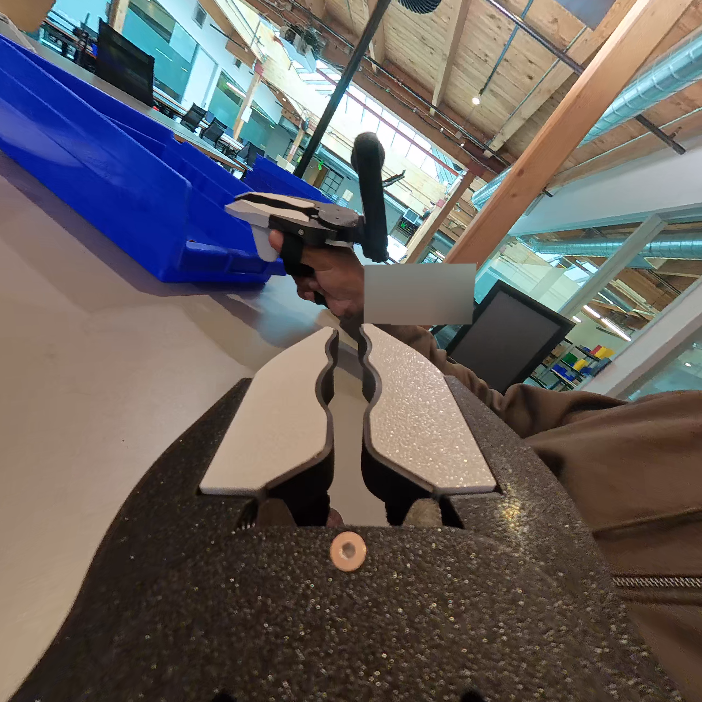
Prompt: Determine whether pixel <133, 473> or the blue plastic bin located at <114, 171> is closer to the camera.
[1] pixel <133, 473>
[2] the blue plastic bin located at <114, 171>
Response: 1

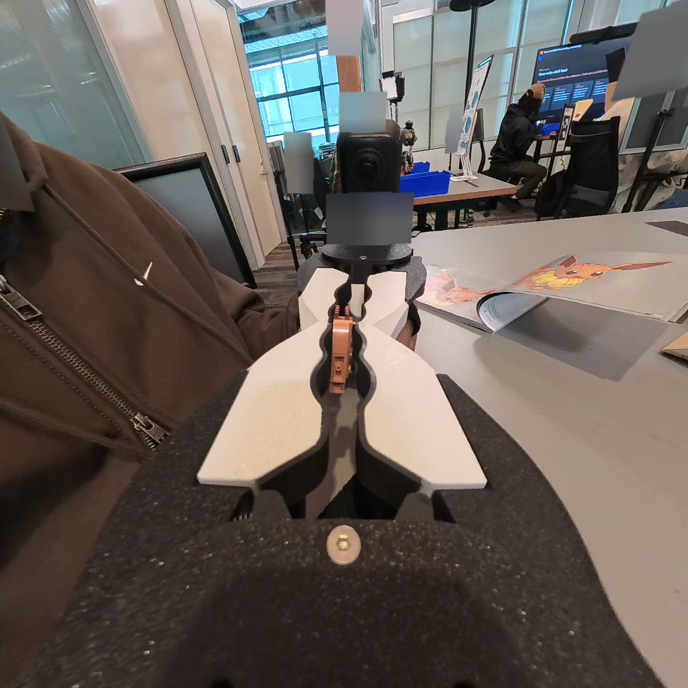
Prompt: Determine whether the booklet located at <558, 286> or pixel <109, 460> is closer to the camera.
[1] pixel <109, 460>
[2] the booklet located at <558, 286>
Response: 1

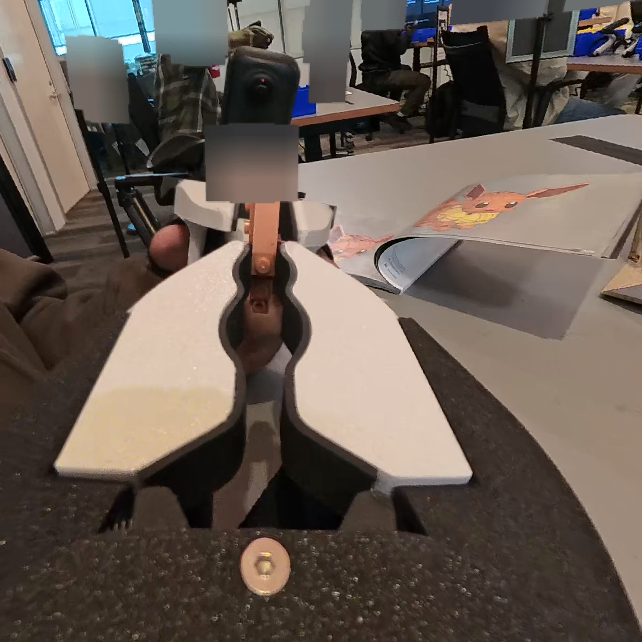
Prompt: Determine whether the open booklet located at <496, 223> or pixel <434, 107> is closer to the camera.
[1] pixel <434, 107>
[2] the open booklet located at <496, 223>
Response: 2

